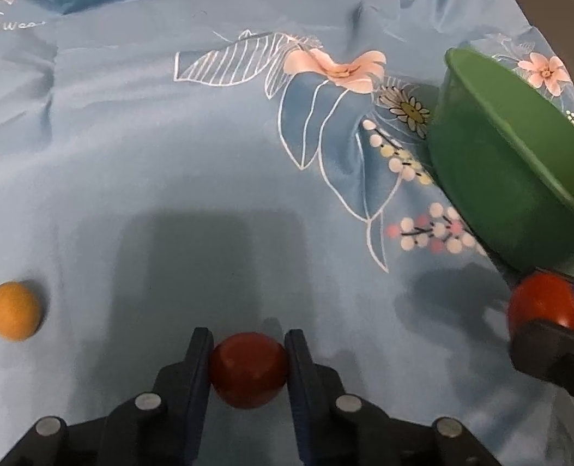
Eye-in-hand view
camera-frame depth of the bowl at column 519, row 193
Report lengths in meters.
0.151 m from the camera.
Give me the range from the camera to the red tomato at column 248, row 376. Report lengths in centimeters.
9.7 cm, roughly.
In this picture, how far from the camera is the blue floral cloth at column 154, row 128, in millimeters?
I'd say 186 mm.
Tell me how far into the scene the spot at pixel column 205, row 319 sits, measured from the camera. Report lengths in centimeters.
13.7 cm, roughly.
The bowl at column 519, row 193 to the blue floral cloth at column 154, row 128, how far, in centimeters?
About 21.5 cm, straight-line.
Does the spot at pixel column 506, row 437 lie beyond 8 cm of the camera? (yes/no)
yes
